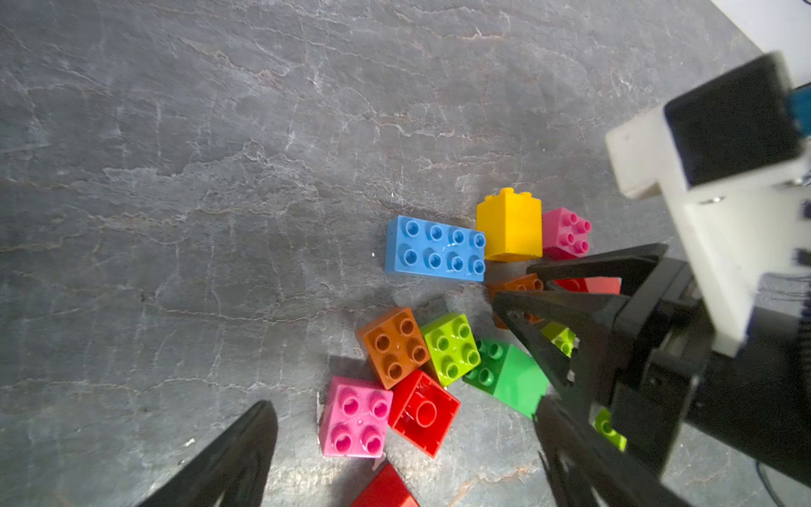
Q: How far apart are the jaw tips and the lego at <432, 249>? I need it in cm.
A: About 9.7 centimeters from the lego at <432, 249>.
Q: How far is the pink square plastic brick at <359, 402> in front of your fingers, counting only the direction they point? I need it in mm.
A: Still 35 millimeters.
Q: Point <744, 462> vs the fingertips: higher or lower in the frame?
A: Point <744, 462> is lower in the frame.
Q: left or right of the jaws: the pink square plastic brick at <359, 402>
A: Left, no doubt.
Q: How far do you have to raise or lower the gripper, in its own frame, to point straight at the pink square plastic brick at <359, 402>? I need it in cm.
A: Move 3.9 centimeters down.
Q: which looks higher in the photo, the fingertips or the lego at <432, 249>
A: The lego at <432, 249> is higher in the photo.
